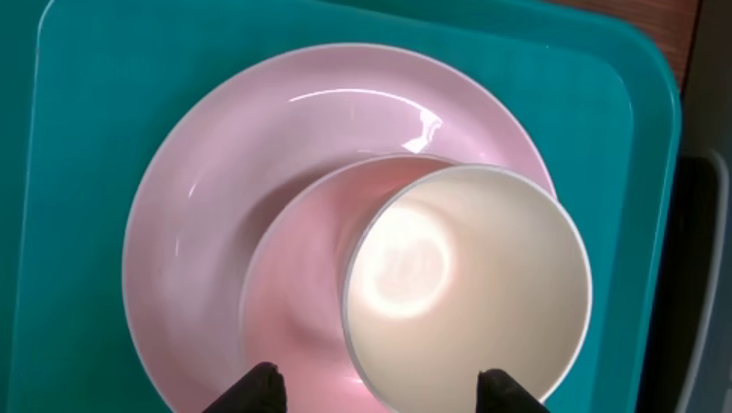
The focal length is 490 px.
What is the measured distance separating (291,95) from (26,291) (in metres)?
0.13

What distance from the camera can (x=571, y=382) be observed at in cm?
24.8

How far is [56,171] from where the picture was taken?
0.20 metres

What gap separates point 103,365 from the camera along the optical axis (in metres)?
0.21

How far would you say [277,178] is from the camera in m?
0.21

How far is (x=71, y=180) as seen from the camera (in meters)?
0.20

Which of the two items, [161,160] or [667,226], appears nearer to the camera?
[161,160]

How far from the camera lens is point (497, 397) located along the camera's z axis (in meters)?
0.08

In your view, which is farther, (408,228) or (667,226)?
(667,226)

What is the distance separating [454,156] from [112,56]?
5.88 inches

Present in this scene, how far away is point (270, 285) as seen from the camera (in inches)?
7.80

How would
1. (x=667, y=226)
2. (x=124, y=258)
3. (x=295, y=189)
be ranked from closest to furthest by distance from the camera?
(x=124, y=258) → (x=295, y=189) → (x=667, y=226)

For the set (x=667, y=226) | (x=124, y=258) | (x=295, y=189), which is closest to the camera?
(x=124, y=258)

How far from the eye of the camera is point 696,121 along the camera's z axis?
241mm

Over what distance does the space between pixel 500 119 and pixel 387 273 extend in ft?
0.27

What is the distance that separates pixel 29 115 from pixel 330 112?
0.390ft

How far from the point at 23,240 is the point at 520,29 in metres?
0.23

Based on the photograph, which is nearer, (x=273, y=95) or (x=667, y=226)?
(x=273, y=95)

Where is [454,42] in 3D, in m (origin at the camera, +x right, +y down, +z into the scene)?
(0.041, -0.075, 0.225)

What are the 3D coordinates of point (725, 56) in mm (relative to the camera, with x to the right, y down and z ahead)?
(176, -73, 232)

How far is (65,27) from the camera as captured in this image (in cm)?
19.7

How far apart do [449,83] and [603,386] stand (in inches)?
6.89

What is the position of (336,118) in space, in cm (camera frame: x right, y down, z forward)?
(-1.2, -3.8, 21.3)
